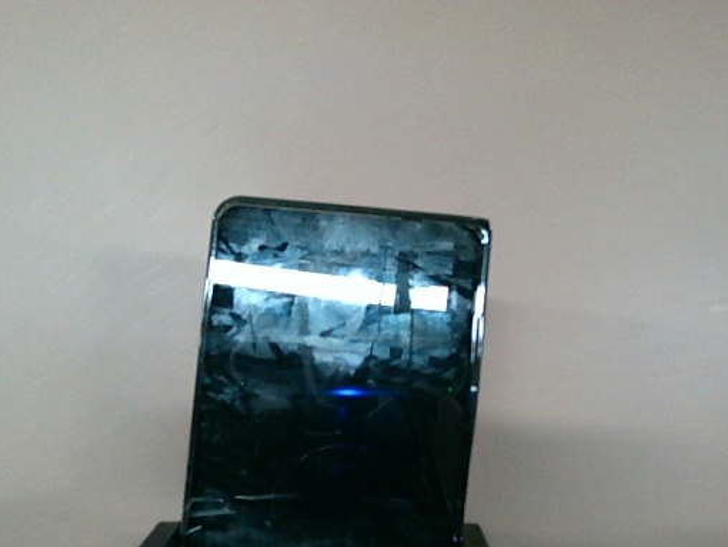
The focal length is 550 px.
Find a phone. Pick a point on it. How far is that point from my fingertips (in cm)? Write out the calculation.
Where the fingertips would meet: at (322, 546), depth ≈ 16.4 cm
Phone: at (341, 336), depth ≈ 14.2 cm
Forward = object depth − fingertip depth = 14.2 − 16.4 = -2.2 cm
Right of the fingertips ≈ 0.6 cm
Down from the fingertips ≈ -6.2 cm
Distance = √(forward² + right² + down²) = √((-2.2)² + 0.6² + (-6.2)²) = 6.6 cm
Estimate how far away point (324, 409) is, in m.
0.141
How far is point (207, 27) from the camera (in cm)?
21.1
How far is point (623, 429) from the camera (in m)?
0.226
